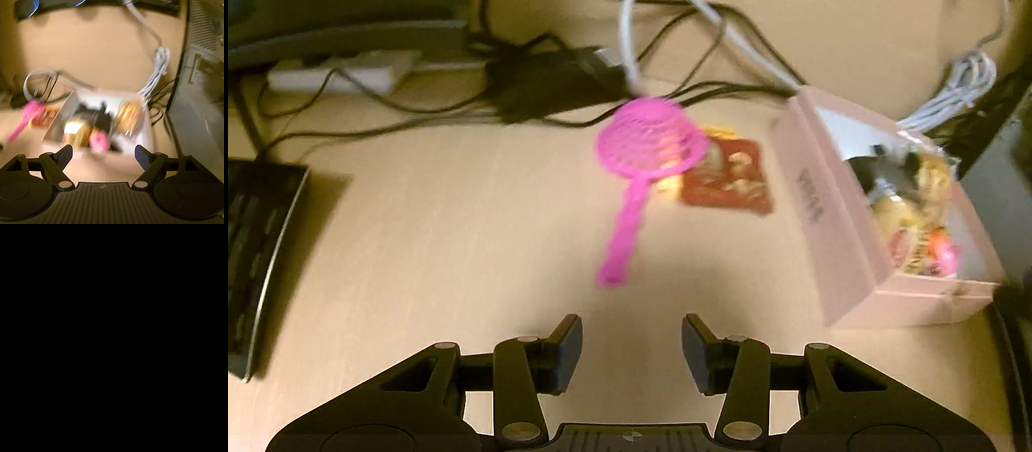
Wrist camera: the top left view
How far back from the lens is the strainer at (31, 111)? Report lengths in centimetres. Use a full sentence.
Along the camera's viewing axis, the strainer at (31, 111) is 32.6 centimetres out.
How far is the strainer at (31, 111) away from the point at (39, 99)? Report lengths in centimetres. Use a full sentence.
A straight line from the strainer at (31, 111) to the point at (39, 99) would be 8.1 centimetres long.
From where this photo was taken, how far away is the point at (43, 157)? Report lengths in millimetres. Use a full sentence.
The point at (43, 157) lies at roughly 78 millimetres from the camera.
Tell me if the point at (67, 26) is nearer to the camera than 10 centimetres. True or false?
false
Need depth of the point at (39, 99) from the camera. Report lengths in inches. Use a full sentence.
The point at (39, 99) has a depth from the camera of 15.4 inches.
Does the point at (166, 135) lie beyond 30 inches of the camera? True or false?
false
